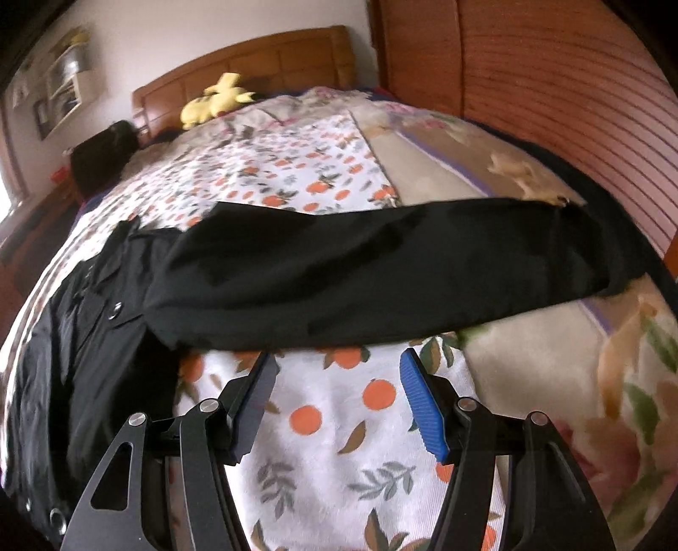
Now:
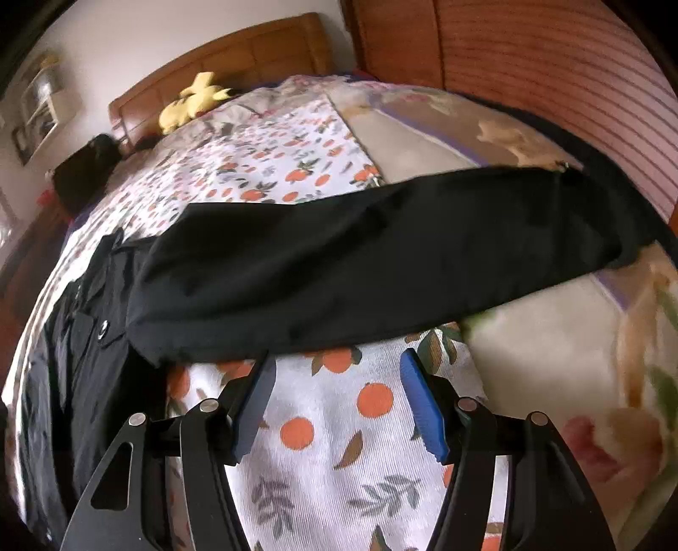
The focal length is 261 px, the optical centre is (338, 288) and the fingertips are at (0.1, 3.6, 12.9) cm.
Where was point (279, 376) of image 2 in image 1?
[292, 367]
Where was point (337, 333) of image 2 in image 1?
[350, 333]
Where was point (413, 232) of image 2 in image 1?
[424, 250]
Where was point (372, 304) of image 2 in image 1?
[383, 310]
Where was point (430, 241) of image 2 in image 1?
[438, 260]
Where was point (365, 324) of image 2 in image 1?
[376, 327]
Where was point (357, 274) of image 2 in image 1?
[372, 282]
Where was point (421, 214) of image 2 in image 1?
[432, 236]
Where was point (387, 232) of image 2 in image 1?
[401, 248]
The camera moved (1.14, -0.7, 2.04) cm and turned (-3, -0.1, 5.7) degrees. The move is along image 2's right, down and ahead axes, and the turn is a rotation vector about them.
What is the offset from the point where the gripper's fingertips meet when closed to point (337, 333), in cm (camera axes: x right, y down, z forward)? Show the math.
Same point in image 1: (350, 333)
Lens distortion: small
Without the rotation = (350, 333) rotated by (3, 0.1, -5.7) degrees = (354, 318)
Disparity in x = 354 − 337 = 17 px
Pixels from centre = 354 − 338 = 16 px
Depth = (focal length × move right − pixels from centre × move ahead) ÷ disparity = (261 × 1.14 − 16 × 2.04) ÷ 17 = (297.54 − 32.64) ÷ 17 = 264.9 ÷ 17 = 15.6 cm
Right of the camera = (x − centre x) × depth ÷ focal length = (337 − 338) × 15.6 ÷ 261 = -0.1 cm
Down from the camera = (y − centre y) × depth ÷ focal length = (333 − 288) × 15.6 ÷ 261 = 2.7 cm
From the fingertips = (right, down, depth) − fingertips = (-0.1, 2.7, 15.6) − (0.1, 3.6, 12.9) = (-0.2, -0.9, 2.7) cm
Between the fingers? no
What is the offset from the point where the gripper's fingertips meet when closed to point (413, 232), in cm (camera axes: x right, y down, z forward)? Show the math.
Same point in image 1: (424, 250)
Lens distortion: small
Without the rotation = (424, 250) rotated by (3, 0.1, -5.7) degrees = (420, 227)
Disparity in x = 420 − 413 = 7 px, too small to triangulate
Depth ≈ 17.0 cm
Right of the camera ≈ 5.1 cm
Down from the camera ≈ -3.8 cm
From the fingertips = (right, down, depth) − fingertips = (5.1, -3.8, 17.0) − (0.1, 3.6, 12.9) = (5.0, -7.4, 4.1) cm
Between the fingers? no
